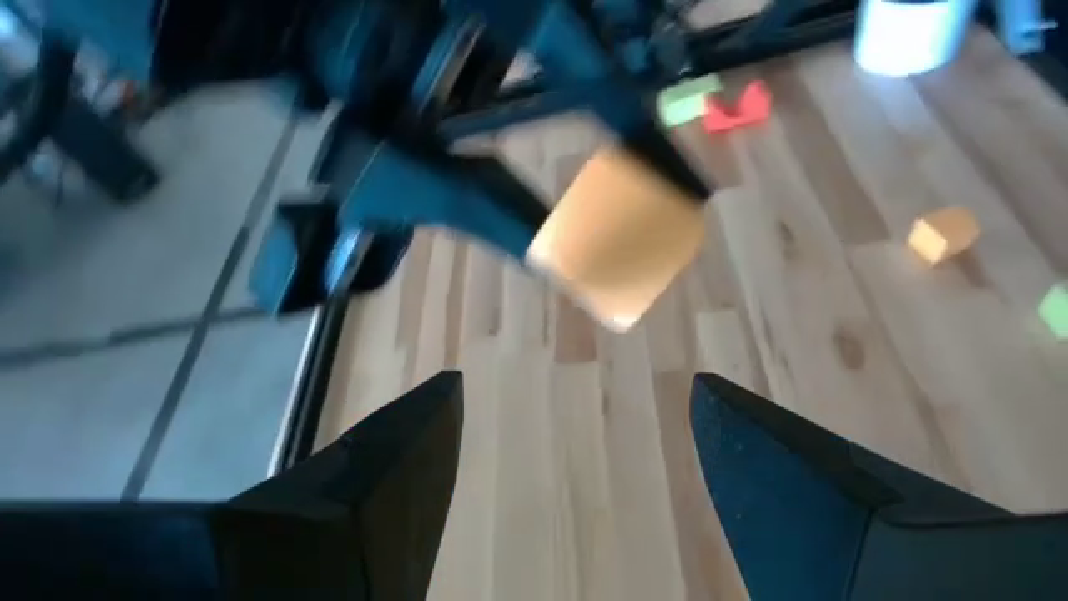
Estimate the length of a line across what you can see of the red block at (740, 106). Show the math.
Actual size ≈ 7.5 cm
Edge pixels: (702, 120), (770, 96)
Size in the image = √((770 - 702)² + (120 - 96)²) = 72 px
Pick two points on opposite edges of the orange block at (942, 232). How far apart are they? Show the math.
Actual size ≈ 3.7 cm
Edge pixels: (933, 213), (953, 255)
Size in the image = √((953 - 933)² + (255 - 213)²) = 47 px
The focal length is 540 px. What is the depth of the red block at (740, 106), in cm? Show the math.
Depth = focal length · actual size / size in the image = 540 · 7.5 / 72 = 56.2 cm
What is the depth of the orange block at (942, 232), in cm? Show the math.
Depth = focal length · actual size / size in the image = 540 · 3.7 / 47 = 42.5 cm
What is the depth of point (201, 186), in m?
2.846
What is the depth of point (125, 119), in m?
3.668
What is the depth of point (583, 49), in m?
0.125
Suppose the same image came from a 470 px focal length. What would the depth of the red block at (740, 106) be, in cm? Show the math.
Depth = focal length · actual size / size in the image = 470 · 7.5 / 72 = 49.0 cm
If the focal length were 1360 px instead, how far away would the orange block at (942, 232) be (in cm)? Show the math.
Depth = focal length · actual size / size in the image = 1360 · 3.7 / 47 = 107.1 cm
